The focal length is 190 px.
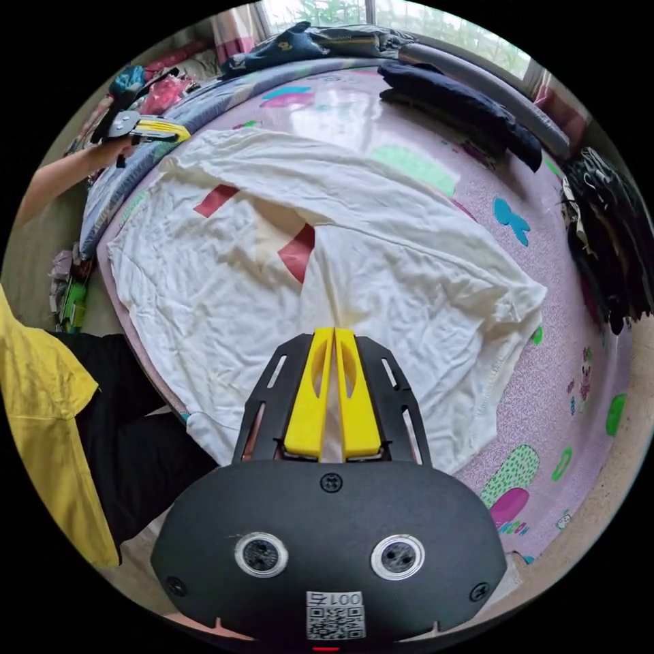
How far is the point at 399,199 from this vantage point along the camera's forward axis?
0.709 ft

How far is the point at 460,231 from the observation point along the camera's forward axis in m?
0.20

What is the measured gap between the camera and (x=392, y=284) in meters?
0.20

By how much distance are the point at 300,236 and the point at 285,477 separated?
241 millimetres

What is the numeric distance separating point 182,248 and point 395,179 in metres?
0.34

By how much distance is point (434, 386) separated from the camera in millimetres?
192

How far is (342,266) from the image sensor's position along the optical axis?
196 millimetres

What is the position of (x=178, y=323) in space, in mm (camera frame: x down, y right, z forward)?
(-15, -210, 220)

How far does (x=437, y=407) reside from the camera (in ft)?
0.63

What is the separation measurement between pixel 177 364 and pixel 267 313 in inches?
5.98

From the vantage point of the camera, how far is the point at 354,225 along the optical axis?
214 mm

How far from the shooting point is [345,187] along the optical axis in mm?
222

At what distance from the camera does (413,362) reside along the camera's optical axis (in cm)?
19.4

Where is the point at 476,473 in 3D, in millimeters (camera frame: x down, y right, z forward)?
(212, 224, 191)

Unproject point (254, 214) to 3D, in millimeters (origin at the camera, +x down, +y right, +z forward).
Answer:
(-167, -105, 227)

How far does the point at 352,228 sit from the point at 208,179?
291 millimetres

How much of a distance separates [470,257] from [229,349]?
1.086 ft

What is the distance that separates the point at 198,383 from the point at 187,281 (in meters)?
0.14
